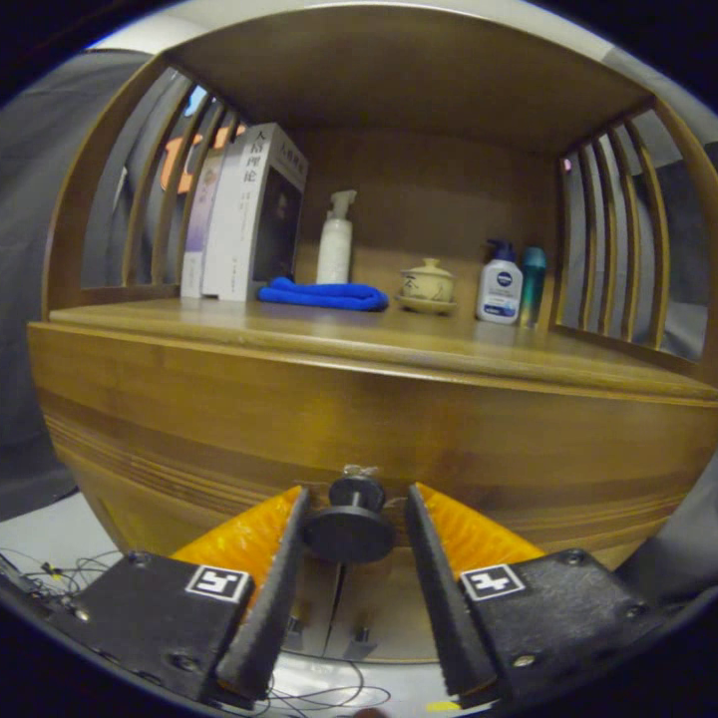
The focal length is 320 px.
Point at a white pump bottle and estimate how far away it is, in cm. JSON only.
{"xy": [334, 241], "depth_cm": 42.0}
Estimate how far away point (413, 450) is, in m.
0.136
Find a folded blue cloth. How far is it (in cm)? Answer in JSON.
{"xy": [325, 295], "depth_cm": 34.6}
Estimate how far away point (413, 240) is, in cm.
45.2
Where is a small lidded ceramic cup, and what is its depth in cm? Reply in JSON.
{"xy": [429, 286], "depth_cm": 39.1}
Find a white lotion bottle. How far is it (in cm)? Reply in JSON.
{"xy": [499, 286], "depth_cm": 42.1}
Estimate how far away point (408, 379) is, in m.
0.129
